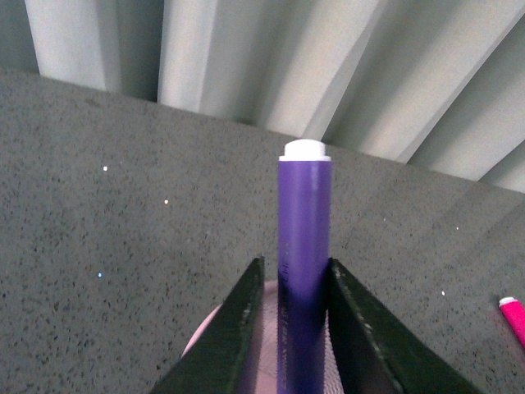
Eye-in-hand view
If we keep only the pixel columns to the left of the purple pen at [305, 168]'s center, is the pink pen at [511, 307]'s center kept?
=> No.
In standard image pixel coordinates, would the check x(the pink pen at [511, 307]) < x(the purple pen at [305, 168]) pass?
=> No.
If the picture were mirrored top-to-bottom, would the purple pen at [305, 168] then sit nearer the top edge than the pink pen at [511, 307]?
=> No.
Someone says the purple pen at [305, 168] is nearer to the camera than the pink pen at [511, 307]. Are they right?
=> Yes.
